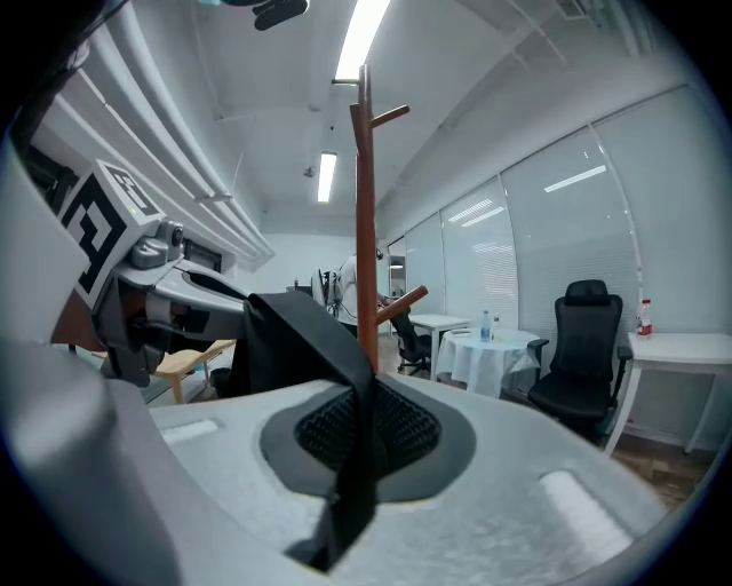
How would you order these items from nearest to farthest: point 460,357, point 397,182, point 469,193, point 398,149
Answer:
point 460,357
point 469,193
point 398,149
point 397,182

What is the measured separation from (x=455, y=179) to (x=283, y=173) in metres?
2.970

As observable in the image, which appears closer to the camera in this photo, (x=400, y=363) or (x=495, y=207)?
(x=495, y=207)

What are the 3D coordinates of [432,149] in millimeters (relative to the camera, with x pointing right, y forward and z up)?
(1109, 2451, 2461)

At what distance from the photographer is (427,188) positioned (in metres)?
2.748

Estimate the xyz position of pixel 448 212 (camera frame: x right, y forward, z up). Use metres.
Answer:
(1.183, 2.330, 1.150)

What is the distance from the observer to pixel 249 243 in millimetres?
2708

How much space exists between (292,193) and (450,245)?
341.7 cm

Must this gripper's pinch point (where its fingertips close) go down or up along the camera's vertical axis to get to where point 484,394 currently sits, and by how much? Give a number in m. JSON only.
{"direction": "down", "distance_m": 0.638}

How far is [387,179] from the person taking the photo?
318.6 centimetres

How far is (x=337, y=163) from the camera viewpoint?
8.697 feet

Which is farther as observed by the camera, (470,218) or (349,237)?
(349,237)

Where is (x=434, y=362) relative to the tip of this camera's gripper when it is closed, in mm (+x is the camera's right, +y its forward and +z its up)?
(689, 1585, -726)

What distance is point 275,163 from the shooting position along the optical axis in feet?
7.754

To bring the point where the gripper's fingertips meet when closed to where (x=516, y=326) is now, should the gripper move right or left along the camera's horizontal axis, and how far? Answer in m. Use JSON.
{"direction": "right", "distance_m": 1.481}

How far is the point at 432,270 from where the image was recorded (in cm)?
272.3

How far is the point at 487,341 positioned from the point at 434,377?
83.0cm

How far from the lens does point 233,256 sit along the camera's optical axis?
2551mm

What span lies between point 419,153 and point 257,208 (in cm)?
348.0

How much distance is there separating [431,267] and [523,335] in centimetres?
180.3

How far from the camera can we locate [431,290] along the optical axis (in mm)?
2752

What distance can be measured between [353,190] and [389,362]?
11.699ft

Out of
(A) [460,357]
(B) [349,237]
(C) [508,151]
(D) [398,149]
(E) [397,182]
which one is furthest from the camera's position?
(B) [349,237]

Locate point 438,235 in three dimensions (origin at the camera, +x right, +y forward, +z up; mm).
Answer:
(1096, 2580, 859)

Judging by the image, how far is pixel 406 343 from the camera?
194.9 cm

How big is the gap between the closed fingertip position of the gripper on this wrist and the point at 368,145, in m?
0.352

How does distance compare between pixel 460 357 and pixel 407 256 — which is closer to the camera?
pixel 460 357
